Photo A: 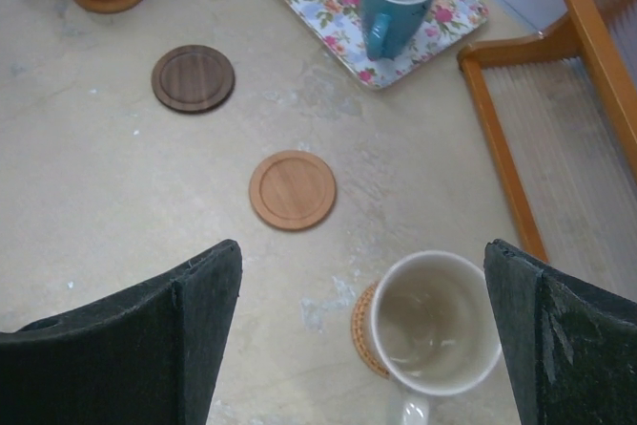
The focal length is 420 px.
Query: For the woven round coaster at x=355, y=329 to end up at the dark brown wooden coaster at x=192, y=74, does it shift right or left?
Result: Left
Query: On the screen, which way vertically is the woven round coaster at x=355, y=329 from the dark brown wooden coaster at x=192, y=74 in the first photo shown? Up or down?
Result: Down
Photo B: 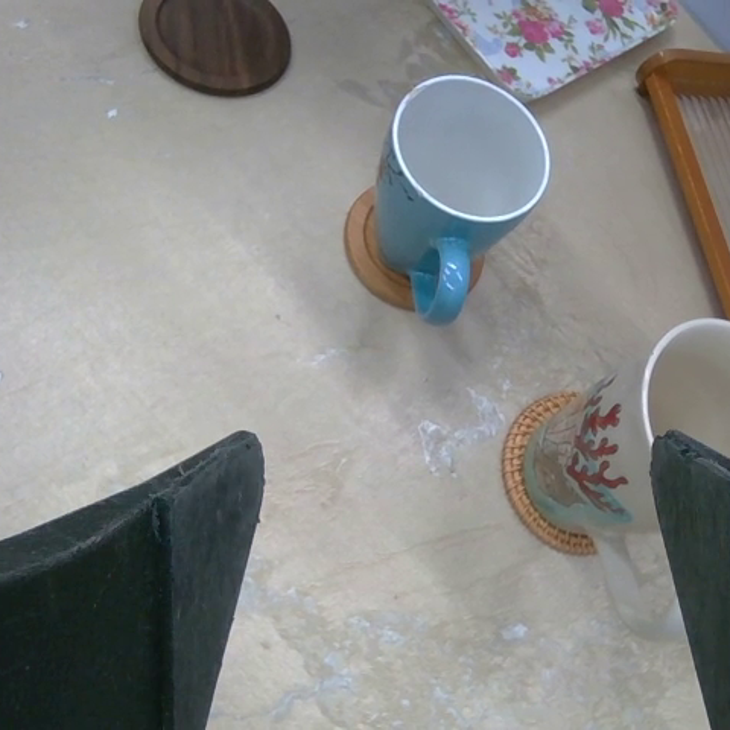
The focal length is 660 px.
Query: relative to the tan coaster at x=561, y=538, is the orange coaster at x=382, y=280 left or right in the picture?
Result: Left
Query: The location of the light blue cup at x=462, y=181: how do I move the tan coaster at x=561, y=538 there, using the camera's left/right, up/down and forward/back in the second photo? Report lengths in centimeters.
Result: 5.8 cm to the left, 20.4 cm up, 2.3 cm back
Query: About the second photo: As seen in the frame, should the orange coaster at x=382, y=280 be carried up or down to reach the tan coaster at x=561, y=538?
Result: Down
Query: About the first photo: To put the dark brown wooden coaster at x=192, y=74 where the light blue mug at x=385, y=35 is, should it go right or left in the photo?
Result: Right
